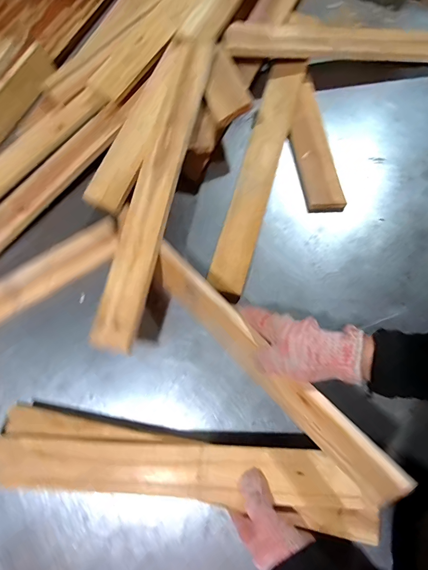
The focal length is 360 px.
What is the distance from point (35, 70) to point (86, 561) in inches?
31.85

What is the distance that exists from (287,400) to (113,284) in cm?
27.1

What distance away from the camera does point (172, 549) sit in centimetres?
47.8

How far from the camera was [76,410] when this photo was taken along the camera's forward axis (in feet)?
1.732

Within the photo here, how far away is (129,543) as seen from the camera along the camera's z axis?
477 millimetres

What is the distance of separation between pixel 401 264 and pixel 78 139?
56.7 centimetres

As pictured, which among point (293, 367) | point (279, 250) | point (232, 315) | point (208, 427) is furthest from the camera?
point (279, 250)

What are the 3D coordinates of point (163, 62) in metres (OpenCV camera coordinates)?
(-0.082, -0.364, 0.580)

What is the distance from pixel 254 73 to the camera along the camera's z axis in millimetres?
651

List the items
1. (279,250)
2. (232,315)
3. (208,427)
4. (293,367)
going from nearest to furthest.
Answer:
(293,367), (232,315), (208,427), (279,250)

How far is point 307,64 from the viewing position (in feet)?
2.114

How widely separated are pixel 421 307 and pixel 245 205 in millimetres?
313

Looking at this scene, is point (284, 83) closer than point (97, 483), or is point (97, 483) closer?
point (97, 483)

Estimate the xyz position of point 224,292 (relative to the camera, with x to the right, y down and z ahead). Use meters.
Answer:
(0.016, 0.011, 0.542)

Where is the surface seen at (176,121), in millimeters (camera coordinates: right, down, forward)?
(-56, -248, 538)

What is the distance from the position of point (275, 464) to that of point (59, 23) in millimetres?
900

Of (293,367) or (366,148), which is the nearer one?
(293,367)

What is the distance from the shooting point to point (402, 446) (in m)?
0.481

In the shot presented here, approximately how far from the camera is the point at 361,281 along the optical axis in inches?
21.96

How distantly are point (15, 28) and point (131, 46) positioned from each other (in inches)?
11.49

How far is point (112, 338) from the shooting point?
0.472m

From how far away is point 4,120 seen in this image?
66.9 cm
